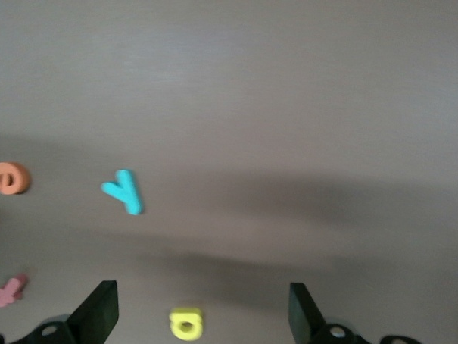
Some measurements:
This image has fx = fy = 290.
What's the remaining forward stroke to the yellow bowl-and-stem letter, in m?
0.073 m
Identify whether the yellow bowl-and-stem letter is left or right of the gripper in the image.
left
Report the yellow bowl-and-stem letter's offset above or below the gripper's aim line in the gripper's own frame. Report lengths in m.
0.067 m down
